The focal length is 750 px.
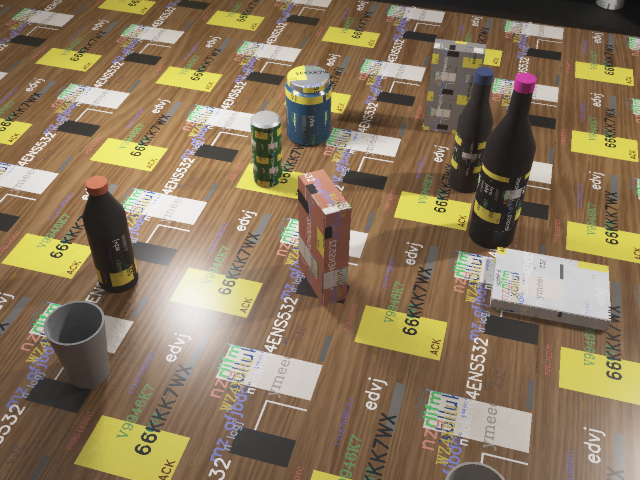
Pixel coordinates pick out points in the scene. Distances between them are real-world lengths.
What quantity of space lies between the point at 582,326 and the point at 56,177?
3.101 feet

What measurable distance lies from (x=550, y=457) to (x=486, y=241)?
395mm

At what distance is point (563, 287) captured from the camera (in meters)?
1.159

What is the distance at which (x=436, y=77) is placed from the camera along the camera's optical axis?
56.29 inches

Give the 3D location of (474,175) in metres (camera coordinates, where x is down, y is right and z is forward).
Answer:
(-0.115, 0.275, 1.338)

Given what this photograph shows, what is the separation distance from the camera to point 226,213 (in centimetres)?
131.2

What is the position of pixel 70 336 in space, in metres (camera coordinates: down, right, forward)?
(0.132, -0.342, 1.033)

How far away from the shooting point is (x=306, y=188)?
3.528ft

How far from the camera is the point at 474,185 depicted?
135.5 cm

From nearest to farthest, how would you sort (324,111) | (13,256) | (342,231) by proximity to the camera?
(342,231) < (13,256) < (324,111)

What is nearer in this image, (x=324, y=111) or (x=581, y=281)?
(x=581, y=281)

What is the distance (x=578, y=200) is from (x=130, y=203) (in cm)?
80.0

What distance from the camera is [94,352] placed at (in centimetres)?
98.6

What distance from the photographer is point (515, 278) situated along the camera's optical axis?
46.14 inches

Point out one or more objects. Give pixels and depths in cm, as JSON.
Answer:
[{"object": "box", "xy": [451, 82], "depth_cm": 143.0}, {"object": "can", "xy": [266, 148], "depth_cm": 130.6}]

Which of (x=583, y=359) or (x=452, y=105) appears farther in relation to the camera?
(x=452, y=105)

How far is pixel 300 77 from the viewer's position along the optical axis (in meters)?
1.399

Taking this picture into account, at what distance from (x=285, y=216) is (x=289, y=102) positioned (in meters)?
0.242
